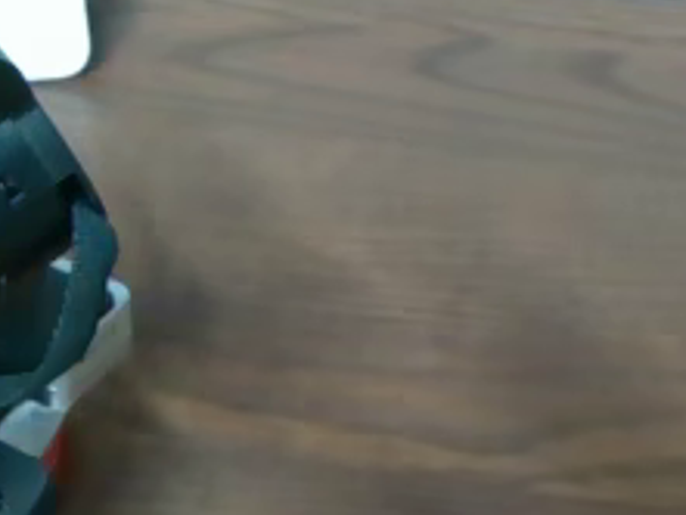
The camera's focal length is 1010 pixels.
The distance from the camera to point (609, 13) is 0.608 m.
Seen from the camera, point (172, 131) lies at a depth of 0.522 m.
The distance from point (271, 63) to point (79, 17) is 0.107 m.
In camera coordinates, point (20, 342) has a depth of 0.232 m.
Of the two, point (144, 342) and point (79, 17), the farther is point (79, 17).
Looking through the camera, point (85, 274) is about 0.225 m away.
